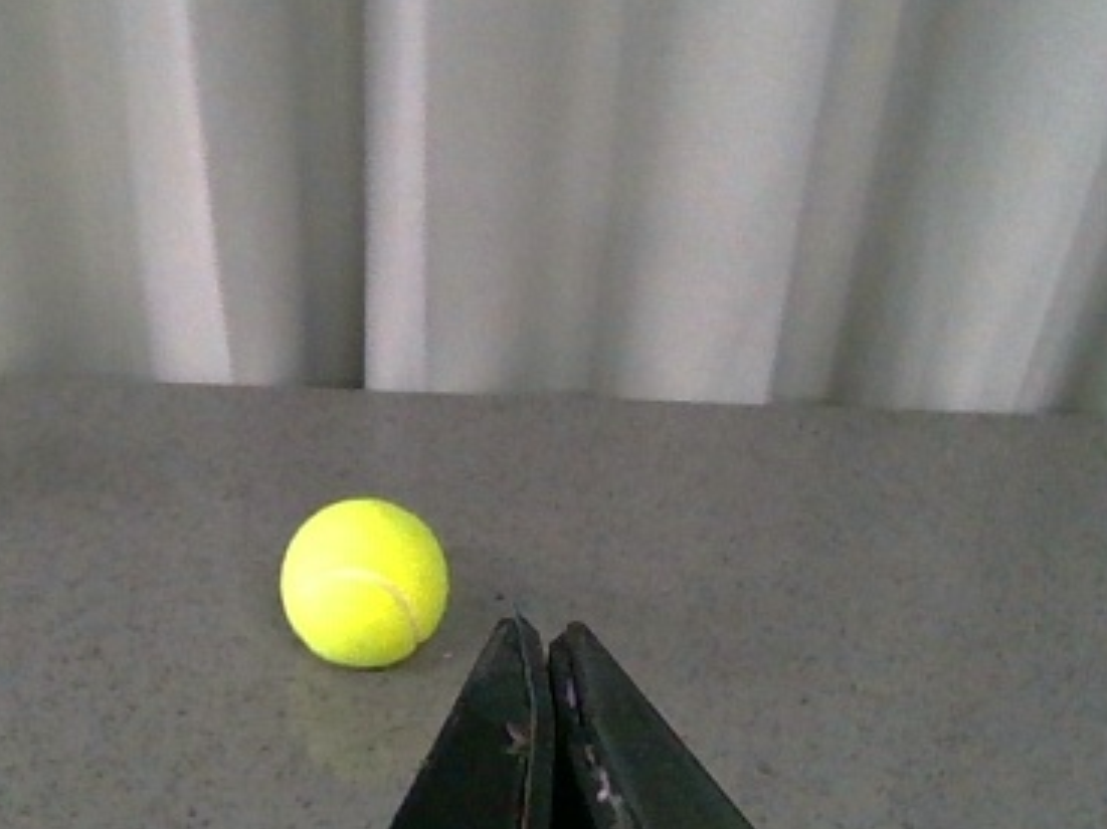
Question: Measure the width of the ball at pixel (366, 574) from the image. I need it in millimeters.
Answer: 64

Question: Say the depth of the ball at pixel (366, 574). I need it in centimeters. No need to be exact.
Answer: 46

